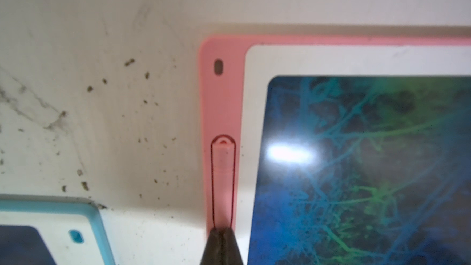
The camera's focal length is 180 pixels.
Prompt: Find: distance between gripper tips and the pink stylus near [223, 143]. (in millimeters)
Response: About 53 millimeters.

